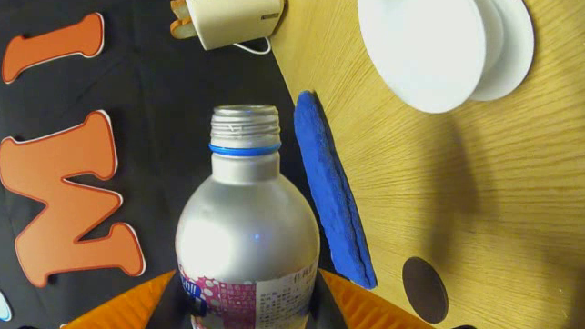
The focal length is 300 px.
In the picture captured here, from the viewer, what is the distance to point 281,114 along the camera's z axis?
0.59 metres

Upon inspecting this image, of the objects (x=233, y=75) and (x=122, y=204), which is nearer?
(x=122, y=204)

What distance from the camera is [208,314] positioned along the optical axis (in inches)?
3.98

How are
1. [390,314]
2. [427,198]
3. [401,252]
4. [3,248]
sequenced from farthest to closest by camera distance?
[3,248] → [401,252] → [427,198] → [390,314]

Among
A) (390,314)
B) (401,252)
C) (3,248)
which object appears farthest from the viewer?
(3,248)

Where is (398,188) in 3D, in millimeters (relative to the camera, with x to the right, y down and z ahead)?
(110, 28, 283)

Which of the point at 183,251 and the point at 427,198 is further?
the point at 427,198

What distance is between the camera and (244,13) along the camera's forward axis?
1.261 ft

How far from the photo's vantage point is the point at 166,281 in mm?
117

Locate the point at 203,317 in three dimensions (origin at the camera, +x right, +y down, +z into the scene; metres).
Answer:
(-0.035, 0.075, 0.104)

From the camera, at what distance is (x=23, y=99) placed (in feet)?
1.40

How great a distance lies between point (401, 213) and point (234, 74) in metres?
0.46

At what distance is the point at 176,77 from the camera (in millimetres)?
536

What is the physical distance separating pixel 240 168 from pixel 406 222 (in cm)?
23.6

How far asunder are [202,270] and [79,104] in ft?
1.91

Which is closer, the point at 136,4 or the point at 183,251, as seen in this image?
the point at 183,251

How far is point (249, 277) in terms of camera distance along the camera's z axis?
9.4 centimetres

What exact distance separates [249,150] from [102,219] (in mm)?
492

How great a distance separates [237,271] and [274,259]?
0.01m

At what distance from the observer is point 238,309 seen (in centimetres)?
9.7

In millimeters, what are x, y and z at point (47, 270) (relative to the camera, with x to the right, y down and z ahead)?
(-471, 249, 388)

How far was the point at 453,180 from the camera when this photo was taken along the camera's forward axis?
19.5cm

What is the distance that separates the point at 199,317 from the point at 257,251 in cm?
5.0
